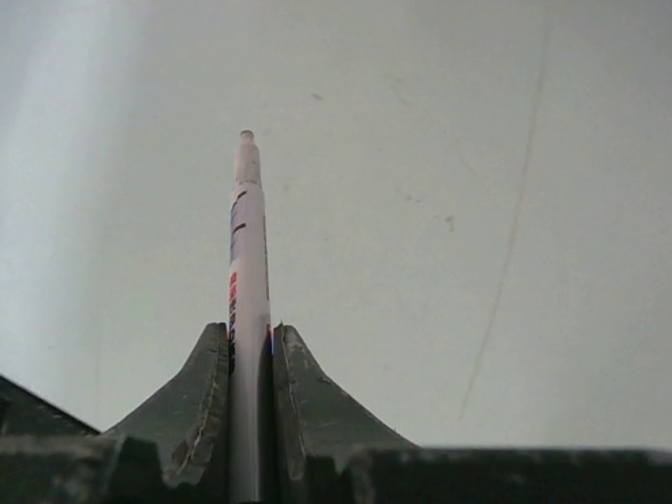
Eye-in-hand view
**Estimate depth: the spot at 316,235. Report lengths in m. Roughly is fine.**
0.33

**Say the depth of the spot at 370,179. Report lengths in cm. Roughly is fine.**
32

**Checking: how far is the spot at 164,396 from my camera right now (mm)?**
94

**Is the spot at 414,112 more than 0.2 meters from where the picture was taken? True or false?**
True.

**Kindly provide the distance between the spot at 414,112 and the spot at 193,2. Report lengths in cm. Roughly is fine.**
19

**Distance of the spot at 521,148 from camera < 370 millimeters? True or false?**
True.

